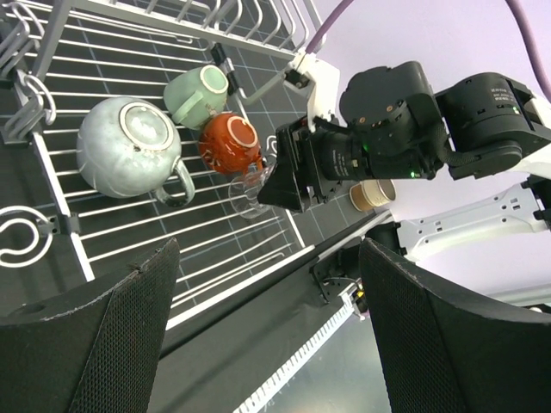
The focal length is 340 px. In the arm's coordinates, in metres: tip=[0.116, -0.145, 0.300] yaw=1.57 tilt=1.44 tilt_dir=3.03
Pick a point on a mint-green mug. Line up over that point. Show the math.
Mint-green mug: pixel (195, 95)
Going straight down, the gripper lands at: (81, 335)
Error right in the image ≈ 0.039 m
Error up in the image ≈ 0.291 m
Image right, in the arm's axes = (cos(yaw), sin(yaw)) = (cos(1.57), sin(1.57)) = (0.001, 1.000)
Image up, in the arm's axes = (-sin(yaw), cos(yaw)) = (-1.000, 0.001)
Move = error right × image right + error up × image up = 0.039 × (0.001, 1.000) + 0.291 × (-1.000, 0.001) = (-0.291, 0.039) m
Target = tip + move = (0.116, -0.145) + (-0.291, 0.039) = (-0.175, -0.106) m
Length of the move = √((-0.291)² + 0.039²) = 0.294 m
Lined up already (within 0.02 m)? 0.294 ≥ 0.02, so no
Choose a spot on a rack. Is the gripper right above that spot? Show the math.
Rack: pixel (70, 56)
Going straight down, the gripper lands at: (81, 335)
Error right in the image ≈ -0.103 m
Error up in the image ≈ 0.333 m
Image right, in the arm's axes = (cos(yaw), sin(yaw)) = (cos(1.57), sin(1.57)) = (0.001, 1.000)
Image up, in the arm's axes = (-sin(yaw), cos(yaw)) = (-1.000, 0.001)
Move = error right × image right + error up × image up = -0.103 × (0.001, 1.000) + 0.333 × (-1.000, 0.001) = (-0.333, -0.103) m
Target = tip + move = (0.116, -0.145) + (-0.333, -0.103) = (-0.217, -0.248) m
Length of the move = √((-0.333)² + (-0.103)²) = 0.349 m
Lined up (within 0.02 m)? 0.349 ≥ 0.02, so no
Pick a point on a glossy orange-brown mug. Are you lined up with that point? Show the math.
Glossy orange-brown mug: pixel (228, 141)
Going straight down, the gripper lands at: (81, 335)
Error right in the image ≈ 0.092 m
Error up in the image ≈ 0.240 m
Image right, in the arm's axes = (cos(yaw), sin(yaw)) = (cos(1.57), sin(1.57)) = (0.001, 1.000)
Image up, in the arm's axes = (-sin(yaw), cos(yaw)) = (-1.000, 0.001)
Move = error right × image right + error up × image up = 0.092 × (0.001, 1.000) + 0.240 × (-1.000, 0.001) = (-0.240, 0.092) m
Target = tip + move = (0.116, -0.145) + (-0.240, 0.092) = (-0.124, -0.053) m
Length of the move = √((-0.240)² + 0.092²) = 0.257 m
Lined up (within 0.02 m)? 0.257 ≥ 0.02, so no
